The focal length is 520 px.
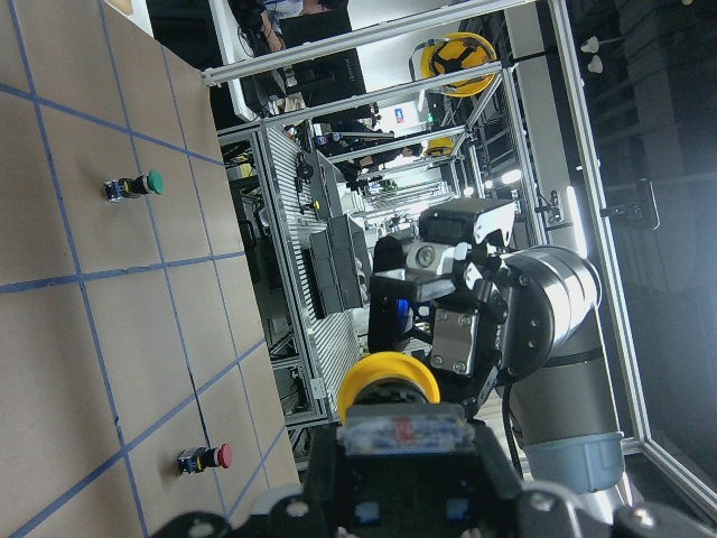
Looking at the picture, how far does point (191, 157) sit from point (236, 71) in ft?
0.998

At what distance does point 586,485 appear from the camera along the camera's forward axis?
1.278 feet

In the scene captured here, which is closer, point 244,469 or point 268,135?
point 244,469

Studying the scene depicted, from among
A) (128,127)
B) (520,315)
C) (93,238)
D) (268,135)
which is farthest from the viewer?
(268,135)

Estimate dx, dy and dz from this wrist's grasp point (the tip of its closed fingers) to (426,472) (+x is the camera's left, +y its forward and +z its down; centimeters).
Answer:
(-0.4, -3.0, -0.7)

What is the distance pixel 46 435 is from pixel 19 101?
1.329 ft

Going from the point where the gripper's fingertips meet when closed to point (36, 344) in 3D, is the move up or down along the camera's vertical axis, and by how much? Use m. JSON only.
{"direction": "down", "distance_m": 0.028}

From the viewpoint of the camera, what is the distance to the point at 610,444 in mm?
396

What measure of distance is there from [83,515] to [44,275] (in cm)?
28.5

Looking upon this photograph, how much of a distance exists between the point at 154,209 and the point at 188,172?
21.4cm

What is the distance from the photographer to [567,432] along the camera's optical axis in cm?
38.9

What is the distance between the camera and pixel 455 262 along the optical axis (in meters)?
0.233

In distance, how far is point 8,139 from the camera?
606 millimetres

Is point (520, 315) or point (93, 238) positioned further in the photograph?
point (93, 238)

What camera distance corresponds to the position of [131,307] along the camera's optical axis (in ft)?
2.595

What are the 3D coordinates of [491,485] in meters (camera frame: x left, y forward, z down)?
(-0.030, 0.124, 0.052)

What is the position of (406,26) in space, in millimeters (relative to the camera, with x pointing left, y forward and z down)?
(-99, 1210, -565)

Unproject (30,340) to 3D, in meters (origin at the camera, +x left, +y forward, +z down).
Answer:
(0.372, 0.577, 0.080)

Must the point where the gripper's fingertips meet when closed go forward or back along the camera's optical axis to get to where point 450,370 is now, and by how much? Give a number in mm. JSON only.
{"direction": "forward", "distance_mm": 68}

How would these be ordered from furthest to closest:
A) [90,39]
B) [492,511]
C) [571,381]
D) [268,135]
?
1. [268,135]
2. [90,39]
3. [571,381]
4. [492,511]

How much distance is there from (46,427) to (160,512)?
0.851ft

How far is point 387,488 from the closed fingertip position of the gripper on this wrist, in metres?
0.031

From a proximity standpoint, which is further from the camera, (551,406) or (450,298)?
(551,406)

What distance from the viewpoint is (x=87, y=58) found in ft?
2.679

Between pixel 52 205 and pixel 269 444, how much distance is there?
0.803 meters

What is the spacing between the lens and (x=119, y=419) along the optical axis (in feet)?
2.314

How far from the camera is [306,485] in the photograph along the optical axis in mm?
122
